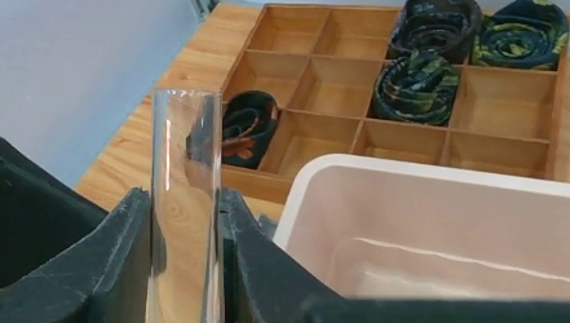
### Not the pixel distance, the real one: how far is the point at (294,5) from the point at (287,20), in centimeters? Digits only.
2.3

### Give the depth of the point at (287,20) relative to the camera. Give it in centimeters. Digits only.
73.1

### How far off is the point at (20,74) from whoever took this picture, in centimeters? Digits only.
61.1

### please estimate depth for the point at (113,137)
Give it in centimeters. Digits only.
70.7

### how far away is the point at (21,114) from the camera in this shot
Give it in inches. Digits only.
24.8

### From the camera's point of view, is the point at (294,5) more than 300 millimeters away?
yes

